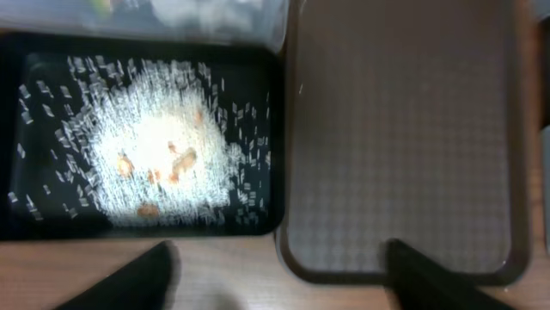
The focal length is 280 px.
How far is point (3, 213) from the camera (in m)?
0.257
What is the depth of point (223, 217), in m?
0.289
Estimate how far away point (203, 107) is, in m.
0.300
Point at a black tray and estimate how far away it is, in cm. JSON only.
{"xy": [35, 54], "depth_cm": 27.7}
